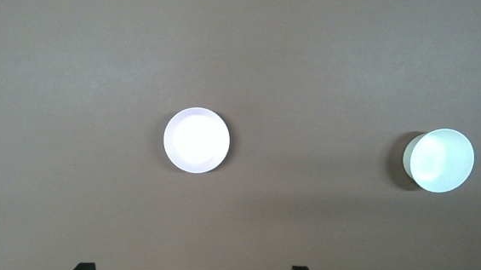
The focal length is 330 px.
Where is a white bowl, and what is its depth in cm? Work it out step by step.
Pixel: (443, 162)
Endpoints: (429, 132), (449, 190)
Size in pixels = √((449 − 429)² + (190 − 132)²) = 61 px
Actual size ≈ 11.6 cm
Depth = focal length × actual size ÷ size in pixels = 330 × 11.6 ÷ 61 = 62.8 cm
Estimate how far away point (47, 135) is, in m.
0.647
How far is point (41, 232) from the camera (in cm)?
67.6
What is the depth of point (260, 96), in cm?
63.7
